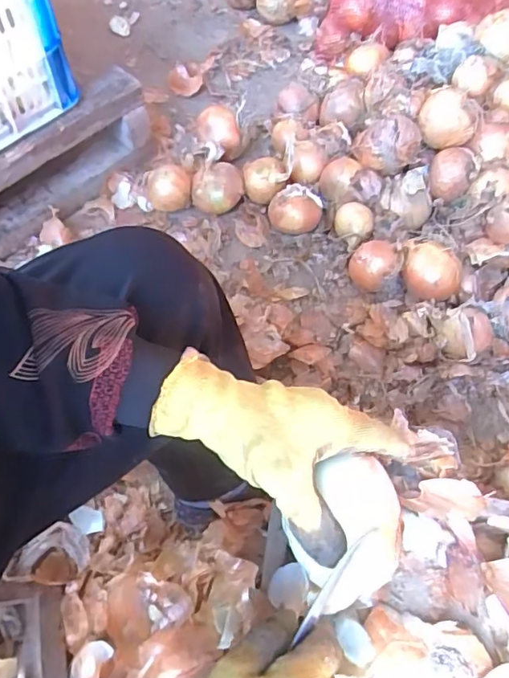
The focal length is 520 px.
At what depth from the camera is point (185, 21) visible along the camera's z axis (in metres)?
1.192

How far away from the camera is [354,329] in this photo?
769mm

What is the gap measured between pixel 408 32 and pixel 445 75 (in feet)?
0.694

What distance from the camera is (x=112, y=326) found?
28.5cm

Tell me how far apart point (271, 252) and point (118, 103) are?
13.41 inches

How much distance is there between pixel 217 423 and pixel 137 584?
1.244 ft

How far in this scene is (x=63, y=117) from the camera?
2.558 ft

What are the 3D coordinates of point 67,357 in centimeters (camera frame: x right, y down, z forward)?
(-9.8, 0.9, 26.9)

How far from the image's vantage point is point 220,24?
119.0cm

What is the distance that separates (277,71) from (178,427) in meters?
1.000

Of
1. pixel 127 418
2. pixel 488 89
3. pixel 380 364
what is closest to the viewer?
pixel 127 418

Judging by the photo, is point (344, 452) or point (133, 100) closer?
point (344, 452)

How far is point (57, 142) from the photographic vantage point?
2.560 ft

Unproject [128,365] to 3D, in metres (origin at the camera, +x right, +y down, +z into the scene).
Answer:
(-0.068, 0.014, 0.279)

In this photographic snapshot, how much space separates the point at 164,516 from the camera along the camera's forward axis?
0.650 metres

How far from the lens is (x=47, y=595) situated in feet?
1.877

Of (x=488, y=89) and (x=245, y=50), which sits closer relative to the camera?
(x=488, y=89)

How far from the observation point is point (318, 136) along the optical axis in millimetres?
890

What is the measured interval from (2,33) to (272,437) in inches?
26.66

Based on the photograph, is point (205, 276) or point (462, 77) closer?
point (205, 276)

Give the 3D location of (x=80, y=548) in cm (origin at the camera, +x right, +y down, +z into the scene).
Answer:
(-20.2, 24.3, 60.0)

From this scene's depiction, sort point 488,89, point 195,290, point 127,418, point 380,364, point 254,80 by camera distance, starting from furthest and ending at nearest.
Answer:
point 254,80, point 488,89, point 380,364, point 195,290, point 127,418

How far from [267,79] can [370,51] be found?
0.705 feet
